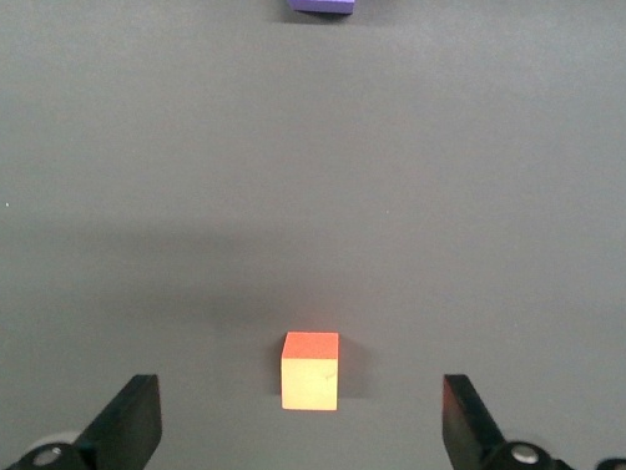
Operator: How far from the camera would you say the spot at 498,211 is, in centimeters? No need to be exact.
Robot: I'd estimate 52 cm.
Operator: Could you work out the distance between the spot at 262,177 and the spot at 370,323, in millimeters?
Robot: approx 210 mm
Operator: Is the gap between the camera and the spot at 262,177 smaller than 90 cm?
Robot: Yes
